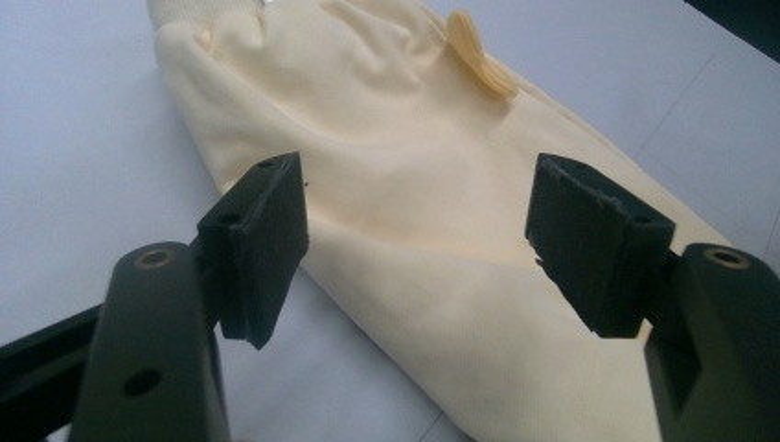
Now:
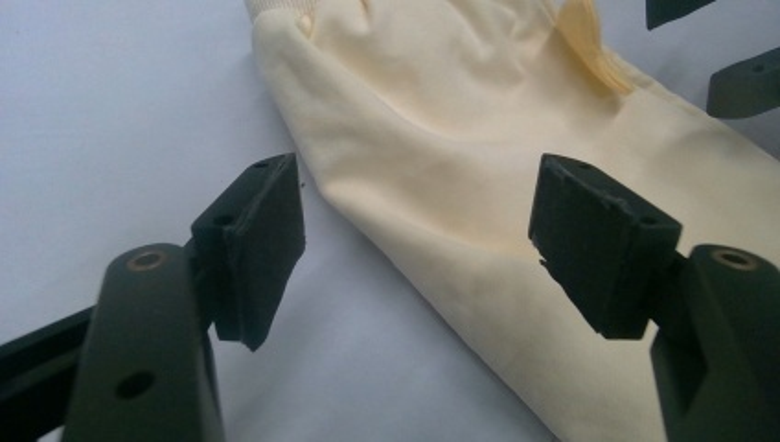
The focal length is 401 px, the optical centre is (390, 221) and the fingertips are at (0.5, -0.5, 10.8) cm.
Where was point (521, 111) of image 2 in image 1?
[417, 117]
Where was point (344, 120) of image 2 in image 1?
[239, 124]
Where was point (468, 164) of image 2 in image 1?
[367, 168]
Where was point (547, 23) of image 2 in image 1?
[439, 38]
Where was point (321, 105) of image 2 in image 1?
[216, 111]
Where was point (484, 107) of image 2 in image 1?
[380, 114]
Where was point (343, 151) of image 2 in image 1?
[239, 152]
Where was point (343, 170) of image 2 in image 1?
[238, 171]
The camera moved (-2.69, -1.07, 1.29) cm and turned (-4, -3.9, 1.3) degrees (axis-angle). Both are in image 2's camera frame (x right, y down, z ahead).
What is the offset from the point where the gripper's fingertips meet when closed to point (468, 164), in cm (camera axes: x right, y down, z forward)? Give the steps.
Same point in image 1: (367, 168)
Lens distortion: small
Corrected for the turn = (367, 168) rotated by (4, 3.9, -1.3) degrees = (393, 140)
Disparity in x = 393 - 468 = -75 px
Pixels from centre = 393 - 390 = 3 px
Depth = (focal length · move right - pixels from centre · move ahead) / disparity = (401 · (-2.69) - 3 · 1.29) / (-75) = (-1078.69 - 3.87) / (-75) = -1082.56 / (-75) = 14.4 cm
Right of the camera = (x - centre x) · depth / focal length = (468 - 390) · 14.4 / 401 = 2.8 cm
Down from the camera = (y - centre y) · depth / focal length = (164 - 221) · 14.4 / 401 = -2.0 cm
Offset = (right, down, depth) - fingertips = (2.8, -2.0, 14.4) - (0.5, -0.5, 10.8) = (2.3, -1.5, 3.6) cm
Would closing now pinch that exact spot? no
